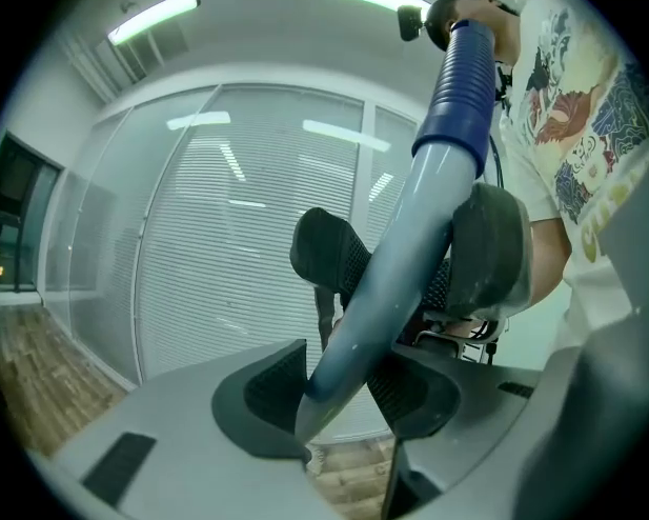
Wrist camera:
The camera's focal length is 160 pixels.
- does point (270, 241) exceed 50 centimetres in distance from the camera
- Yes.
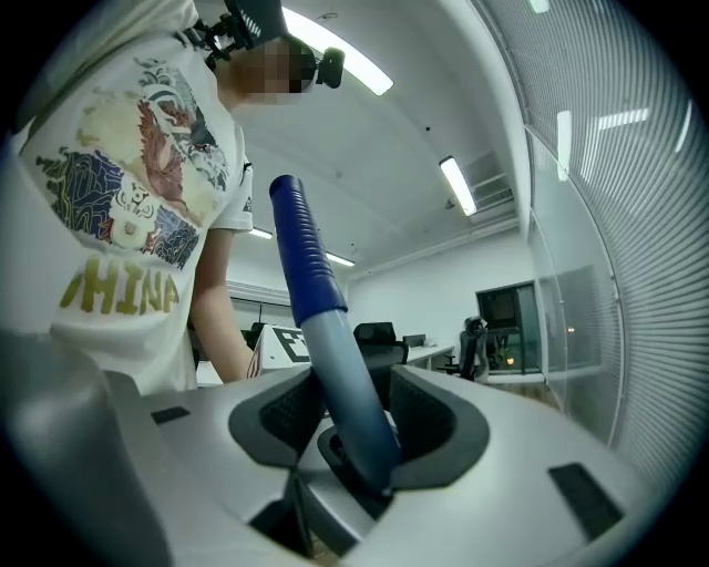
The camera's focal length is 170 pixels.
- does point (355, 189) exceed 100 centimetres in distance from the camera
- Yes.
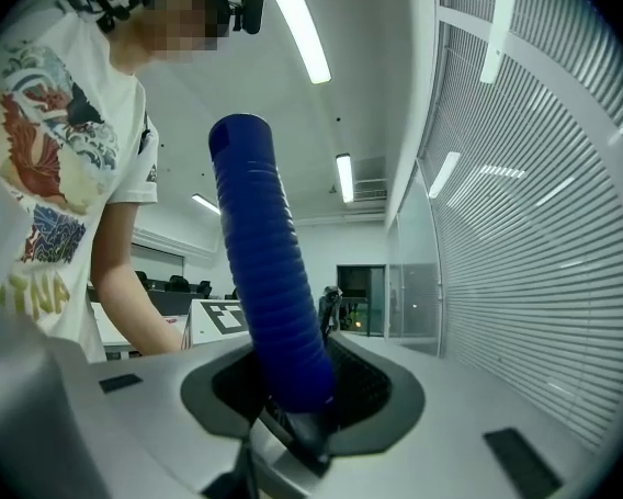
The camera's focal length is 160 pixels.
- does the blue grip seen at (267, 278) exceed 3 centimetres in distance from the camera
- Yes.
